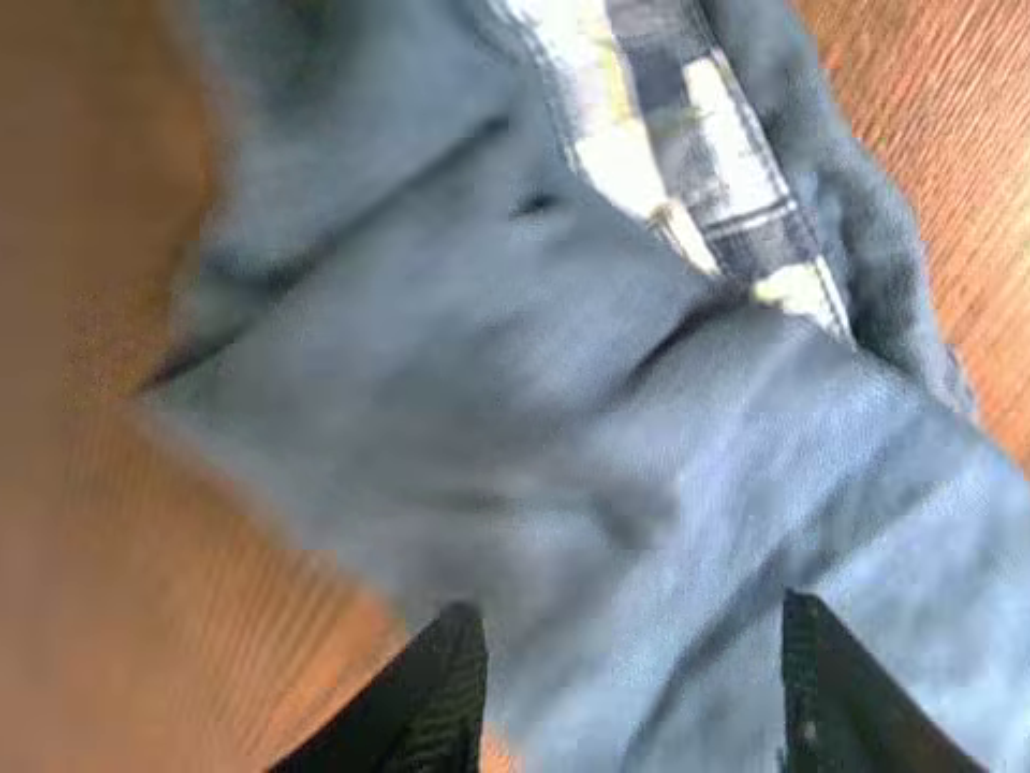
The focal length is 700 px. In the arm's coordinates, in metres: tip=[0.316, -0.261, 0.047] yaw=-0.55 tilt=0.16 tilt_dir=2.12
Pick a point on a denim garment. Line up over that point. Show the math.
Denim garment: pixel (634, 387)
Where the gripper would land: (630, 521)
Offset right in the image ≈ 0.000 m
Offset up in the image ≈ 0.025 m
Image right, in the arm's axes = (cos(yaw), sin(yaw)) = (cos(-0.55), sin(-0.55)) = (0.853, -0.523)
Image up, in the arm's axes = (-sin(yaw), cos(yaw)) = (0.523, 0.853)
Move = offset right · image right + offset up · image up = 0.000 · (0.853, -0.523) + 0.025 · (0.523, 0.853) = (0.013, 0.021) m
New position = tip + move = (0.316, -0.261) + (0.013, 0.021) = (0.329, -0.240) m
Distance to move = √(0.013² + 0.021²) = 0.025 m
Lined up to begin with (within 0.02 m)? 0.025 ≥ 0.02, so no
